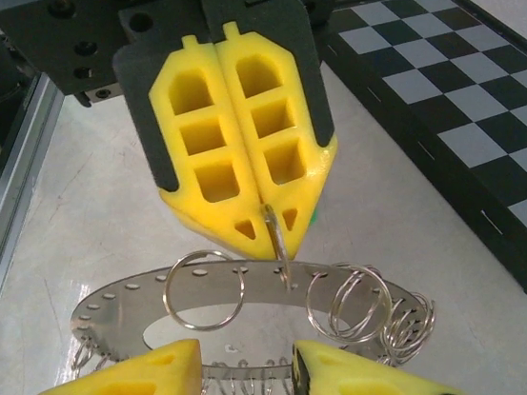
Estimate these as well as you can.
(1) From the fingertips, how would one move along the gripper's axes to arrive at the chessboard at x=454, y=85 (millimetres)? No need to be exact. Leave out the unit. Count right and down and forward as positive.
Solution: 194, -32, 297
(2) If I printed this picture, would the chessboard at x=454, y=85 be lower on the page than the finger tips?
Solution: no
